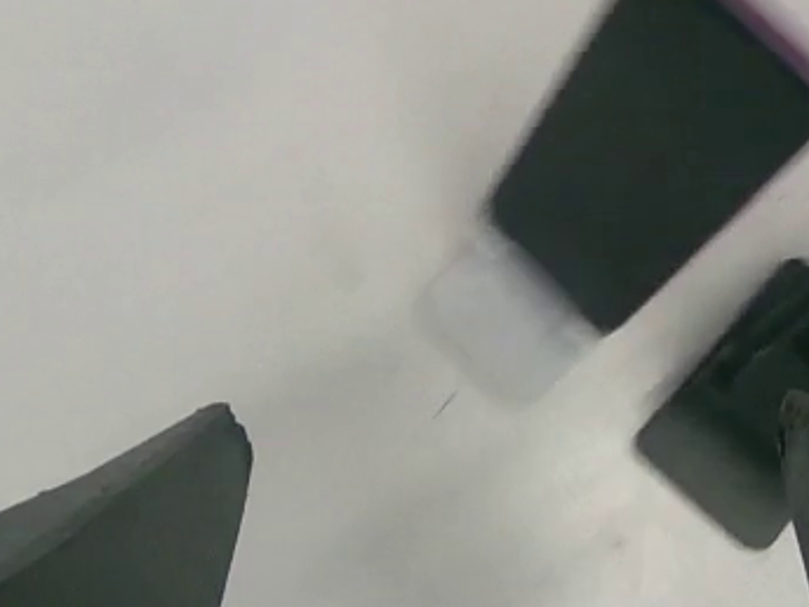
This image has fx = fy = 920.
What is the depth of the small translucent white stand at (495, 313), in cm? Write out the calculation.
Real size ≈ 6.8 cm
Endpoints: (448, 264), (556, 378)
Apparent size = √((556 − 448)² + (378 − 264)²) = 157 px
Distance from the camera = focal length × real size ÷ apparent size = 920 × 6.8 ÷ 157 = 39.8 cm
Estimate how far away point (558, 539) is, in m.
0.378
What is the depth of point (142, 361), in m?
0.381
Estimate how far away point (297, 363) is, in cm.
38.6
